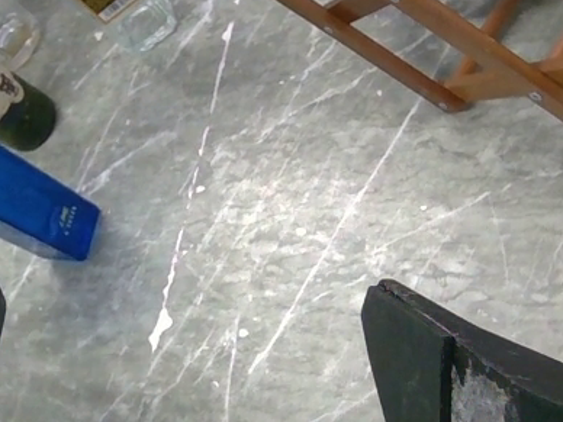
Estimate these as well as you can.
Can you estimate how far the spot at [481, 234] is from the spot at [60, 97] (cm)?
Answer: About 48.1 cm
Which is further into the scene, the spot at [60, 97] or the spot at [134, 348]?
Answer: The spot at [60, 97]
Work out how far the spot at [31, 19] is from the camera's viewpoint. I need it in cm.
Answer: About 76.5 cm
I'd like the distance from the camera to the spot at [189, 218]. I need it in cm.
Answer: About 56.9 cm
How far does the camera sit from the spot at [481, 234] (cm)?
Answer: About 46.1 cm
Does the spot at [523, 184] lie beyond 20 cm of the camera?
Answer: Yes
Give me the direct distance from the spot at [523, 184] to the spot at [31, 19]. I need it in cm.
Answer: About 61.4 cm
